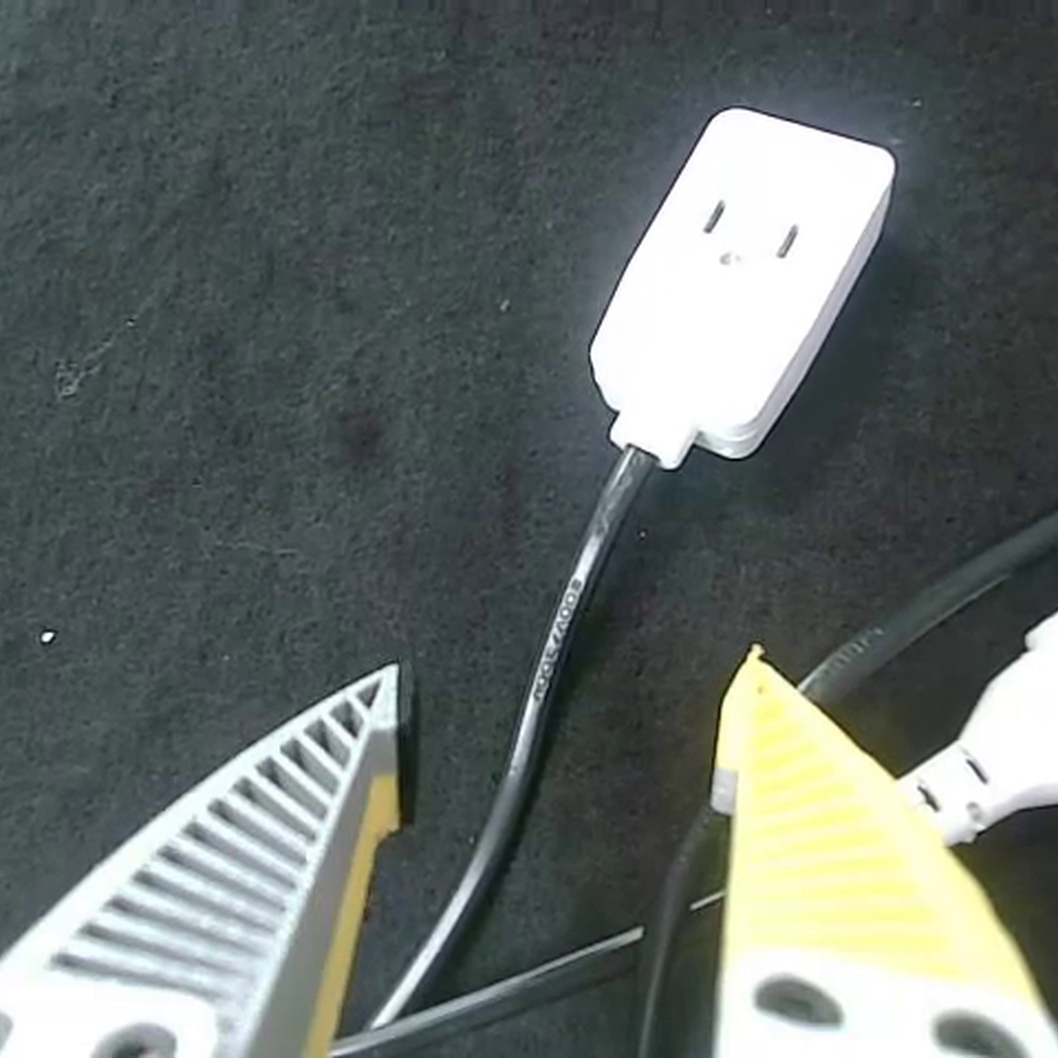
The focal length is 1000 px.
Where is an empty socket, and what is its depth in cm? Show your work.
Pixel: (741, 278)
Edge pixels: (646, 453), (815, 131)
Size in pixels = sqrt((815 - 646)^2 + (453 - 131)^2) = 364 px
Physical size ≈ 5.5 cm
Depth = focal length * physical size / size in pixels = 1000 * 5.5 / 364 = 15.1 cm
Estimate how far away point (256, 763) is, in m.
0.105
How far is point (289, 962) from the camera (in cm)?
8.4
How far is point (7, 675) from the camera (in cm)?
18.3
